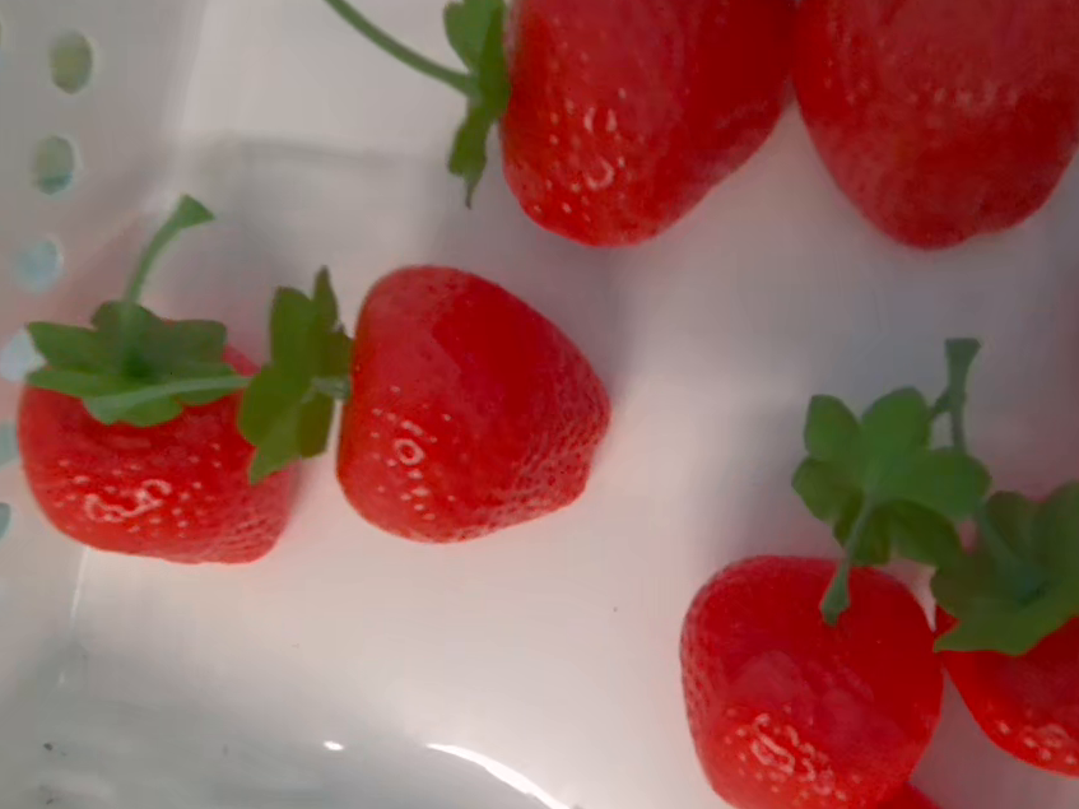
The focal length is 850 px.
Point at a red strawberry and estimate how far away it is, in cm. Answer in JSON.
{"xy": [809, 700], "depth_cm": 11.5}
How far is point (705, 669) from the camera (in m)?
0.123
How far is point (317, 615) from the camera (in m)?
0.163
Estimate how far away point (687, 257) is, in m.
0.140
